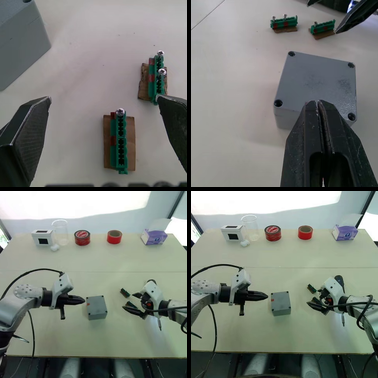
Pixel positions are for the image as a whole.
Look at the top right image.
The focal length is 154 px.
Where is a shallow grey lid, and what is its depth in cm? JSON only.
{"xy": [320, 82], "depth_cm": 14.2}
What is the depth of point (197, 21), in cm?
24.6
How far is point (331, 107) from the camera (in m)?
0.080
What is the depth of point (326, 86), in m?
0.140
